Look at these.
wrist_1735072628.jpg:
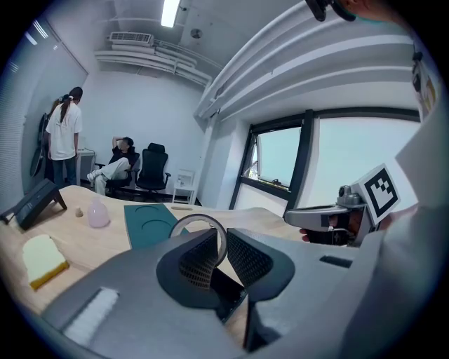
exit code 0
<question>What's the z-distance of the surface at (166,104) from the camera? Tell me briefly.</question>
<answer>Estimated at 189 cm.</answer>
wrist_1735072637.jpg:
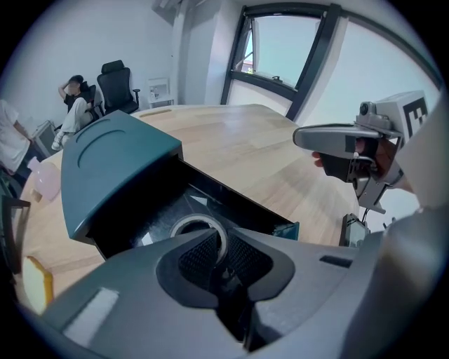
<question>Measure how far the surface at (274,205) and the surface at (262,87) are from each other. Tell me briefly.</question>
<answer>approx 116 cm</answer>
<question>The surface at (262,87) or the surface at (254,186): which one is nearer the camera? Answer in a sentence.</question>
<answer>The surface at (254,186) sits closer.</answer>
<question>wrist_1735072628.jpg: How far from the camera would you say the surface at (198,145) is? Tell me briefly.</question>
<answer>Roughly 245 cm from the viewpoint.</answer>
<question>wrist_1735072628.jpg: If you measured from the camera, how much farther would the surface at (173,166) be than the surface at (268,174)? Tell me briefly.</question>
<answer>64 cm behind.</answer>
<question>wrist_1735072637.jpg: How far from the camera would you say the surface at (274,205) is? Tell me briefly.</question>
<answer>Somewhere near 17 cm.</answer>
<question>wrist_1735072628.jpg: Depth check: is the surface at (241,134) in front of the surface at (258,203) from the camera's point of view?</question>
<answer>No.</answer>
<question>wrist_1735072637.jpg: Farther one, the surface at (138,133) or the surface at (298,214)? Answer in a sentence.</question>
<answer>The surface at (298,214) is more distant.</answer>
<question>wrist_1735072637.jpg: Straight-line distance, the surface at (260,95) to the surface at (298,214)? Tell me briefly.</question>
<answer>Best guess: 124 cm.</answer>
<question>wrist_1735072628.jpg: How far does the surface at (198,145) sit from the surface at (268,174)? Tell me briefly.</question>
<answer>approx 171 cm</answer>
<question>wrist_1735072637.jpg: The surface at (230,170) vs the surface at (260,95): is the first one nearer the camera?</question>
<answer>Yes.</answer>
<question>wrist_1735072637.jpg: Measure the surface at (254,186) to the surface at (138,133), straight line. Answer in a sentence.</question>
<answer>My estimate is 20 cm.</answer>
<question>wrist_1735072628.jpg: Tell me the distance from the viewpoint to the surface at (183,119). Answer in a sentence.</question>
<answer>I'd estimate 215 cm.</answer>
